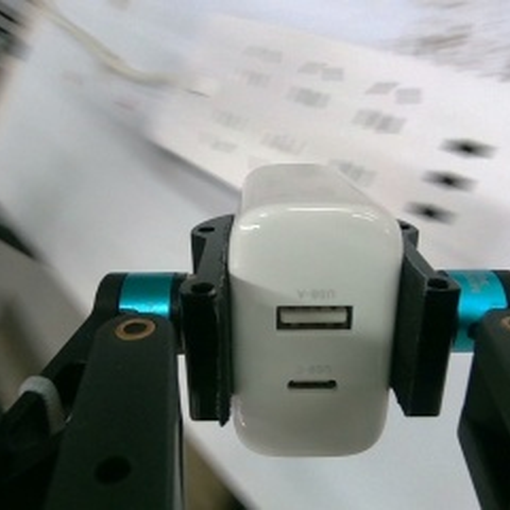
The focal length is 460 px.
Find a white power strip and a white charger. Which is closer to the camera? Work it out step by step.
White power strip: pixel (447, 141), depth ≈ 17.9 cm
White charger: pixel (315, 239), depth ≈ 8.5 cm
Comparison: 8.5 < 17.9
Answer: white charger
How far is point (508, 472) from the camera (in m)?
0.064
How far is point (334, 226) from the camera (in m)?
0.084
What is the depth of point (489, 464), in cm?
6.8
